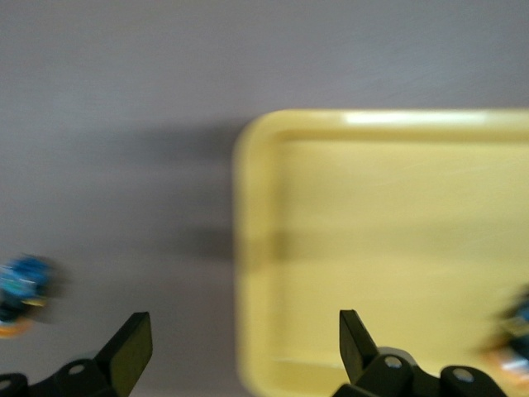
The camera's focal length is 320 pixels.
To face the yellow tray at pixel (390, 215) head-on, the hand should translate 11.4 centimetres to the right and 3.5 centimetres up.
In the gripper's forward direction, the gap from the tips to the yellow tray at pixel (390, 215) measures 10.2 centimetres.
